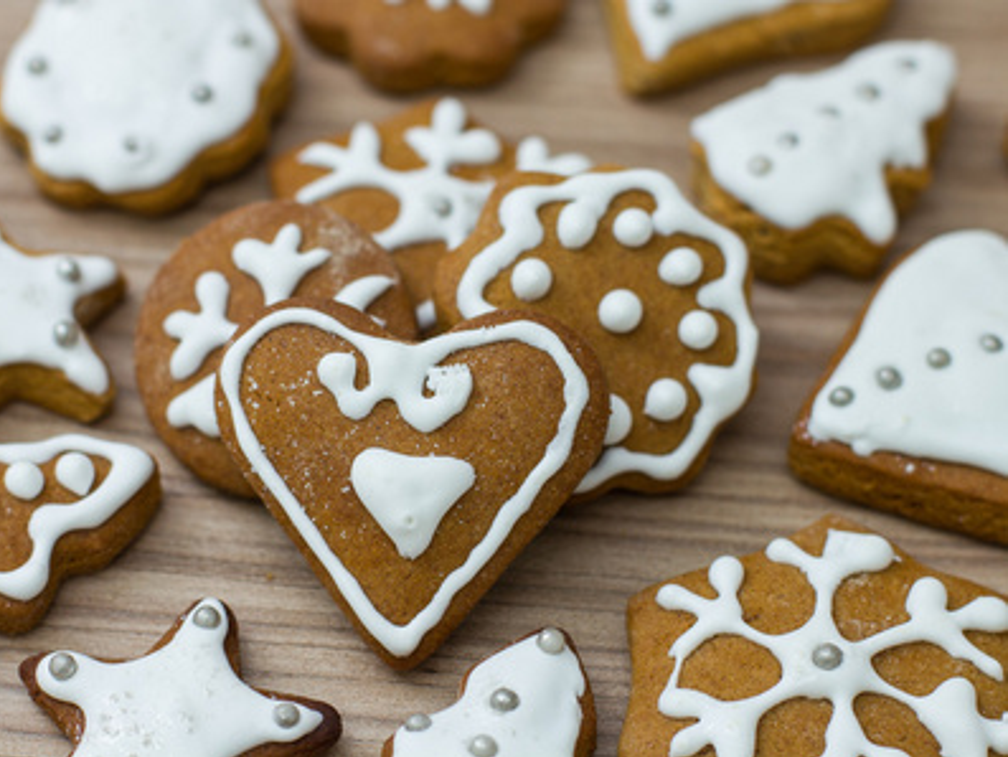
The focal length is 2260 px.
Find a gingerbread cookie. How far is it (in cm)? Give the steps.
Location: (407, 453)
Edges: (224, 433), (585, 468)
Apparent span = sqrt((585 - 224)^2 + (468 - 433)^2) = 363 px
Real span: about 5.8 cm
Distance = focal length * real span / apparent span = 2260 * 5.8 / 363 = 36.1 cm
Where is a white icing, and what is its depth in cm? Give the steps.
Location: (412, 410)
Edges: (232, 425), (567, 458)
Apparent span = sqrt((567 - 232)^2 + (458 - 425)^2) = 337 px
Real span: about 5.4 cm
Distance = focal length * real span / apparent span = 2260 * 5.4 / 337 = 36.2 cm
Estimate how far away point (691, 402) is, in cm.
38.4
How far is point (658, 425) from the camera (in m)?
0.383
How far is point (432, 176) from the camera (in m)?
0.414
